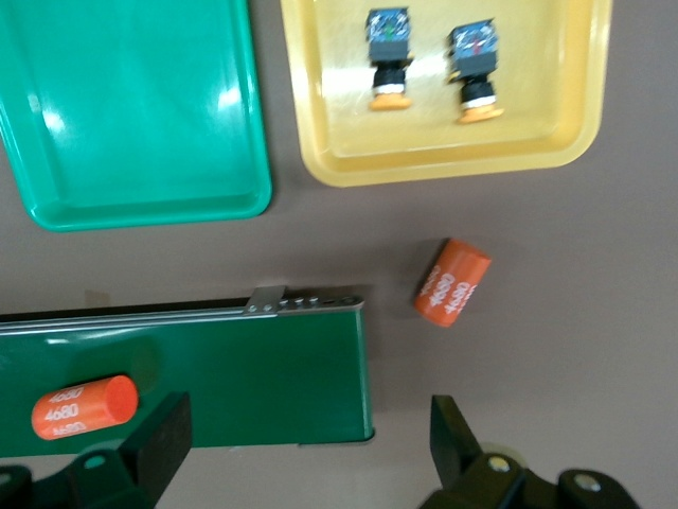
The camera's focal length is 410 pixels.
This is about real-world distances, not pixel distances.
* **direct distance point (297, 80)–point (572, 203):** 29 cm
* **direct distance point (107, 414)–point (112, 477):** 34 cm
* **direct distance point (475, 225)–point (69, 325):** 42 cm
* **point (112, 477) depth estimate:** 10 cm
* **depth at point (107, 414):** 39 cm
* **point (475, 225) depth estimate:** 42 cm
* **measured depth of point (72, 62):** 38 cm
